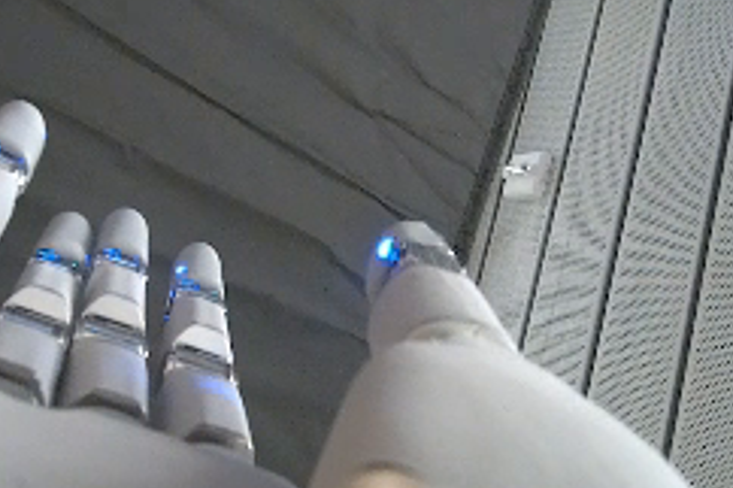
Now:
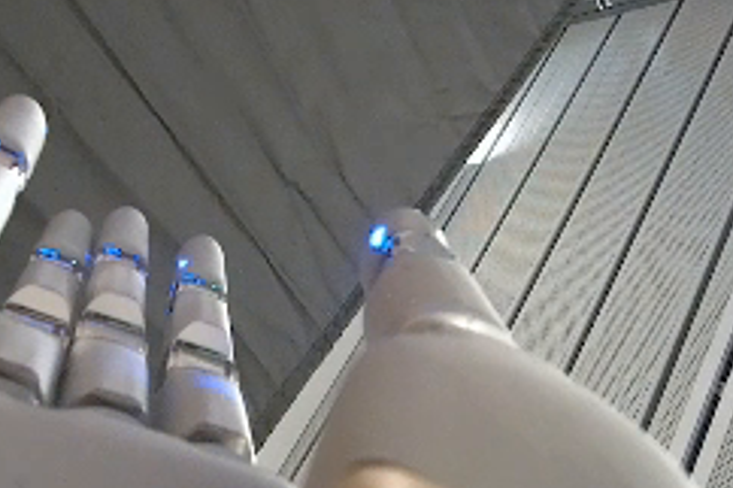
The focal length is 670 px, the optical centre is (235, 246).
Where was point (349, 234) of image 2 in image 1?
[448, 140]
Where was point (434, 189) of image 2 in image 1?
[524, 51]
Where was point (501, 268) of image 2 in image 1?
[608, 89]
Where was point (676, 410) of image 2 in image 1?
out of view
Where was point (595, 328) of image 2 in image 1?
out of view
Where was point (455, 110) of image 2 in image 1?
out of view
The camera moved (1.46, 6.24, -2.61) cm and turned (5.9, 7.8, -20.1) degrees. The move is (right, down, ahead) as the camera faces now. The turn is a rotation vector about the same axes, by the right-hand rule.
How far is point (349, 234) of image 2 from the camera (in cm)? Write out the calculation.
Same point in image 1: (448, 140)
Lens distortion: small, but non-square pixels can throw off triangulation
Depth by eye: about 98.4 cm
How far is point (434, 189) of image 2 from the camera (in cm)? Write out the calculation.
Same point in image 1: (524, 51)
Lens distortion: small, but non-square pixels can throw off triangulation
Depth by eye: about 106.5 cm
